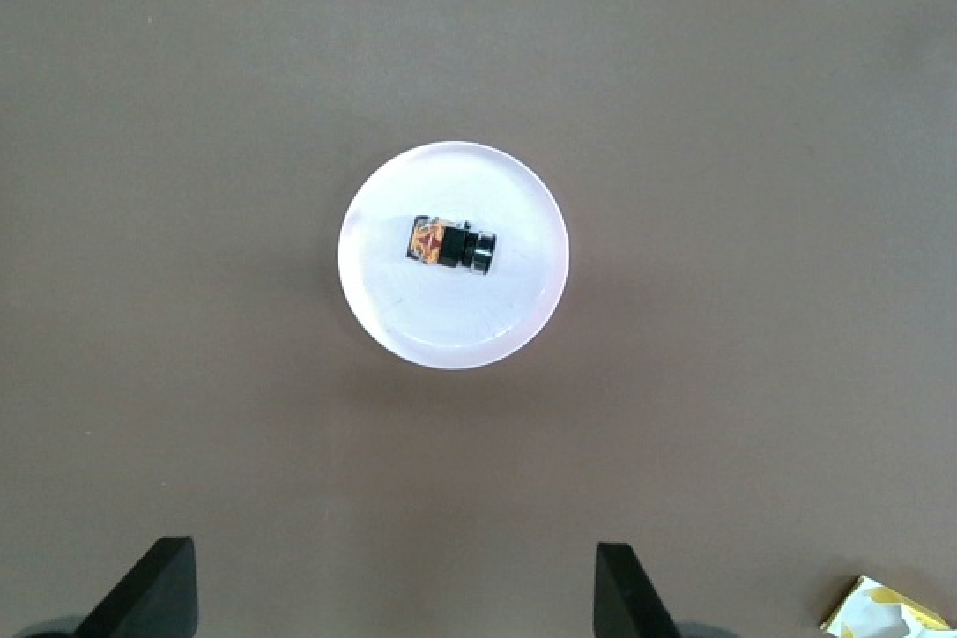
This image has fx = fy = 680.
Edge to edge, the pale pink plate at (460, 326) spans 188 mm.
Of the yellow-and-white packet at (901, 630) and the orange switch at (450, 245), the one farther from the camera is the yellow-and-white packet.
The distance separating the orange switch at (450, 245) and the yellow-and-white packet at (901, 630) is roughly 552 mm.
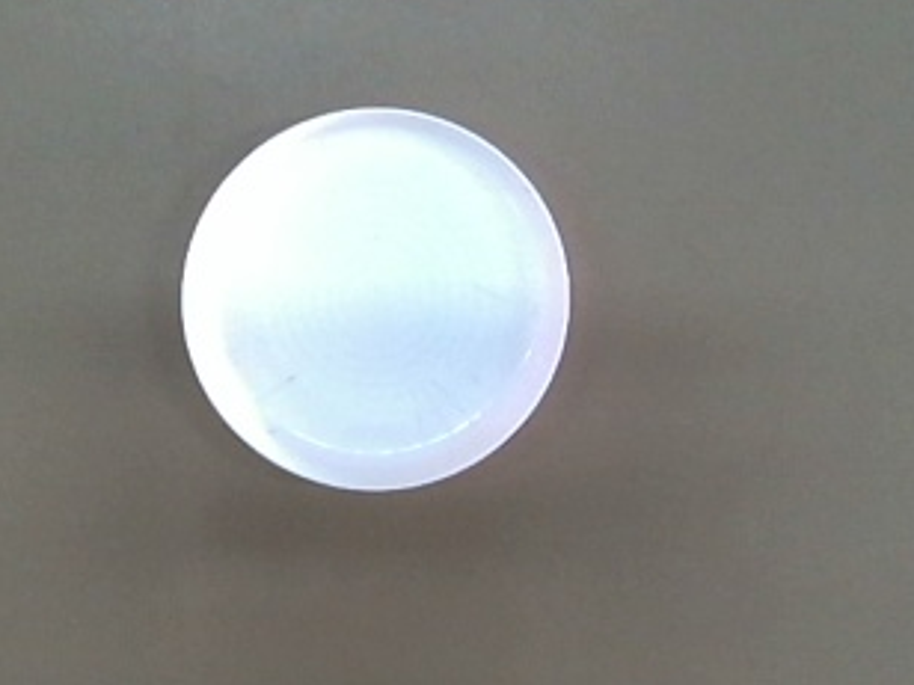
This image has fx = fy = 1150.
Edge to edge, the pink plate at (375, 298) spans 186 mm.
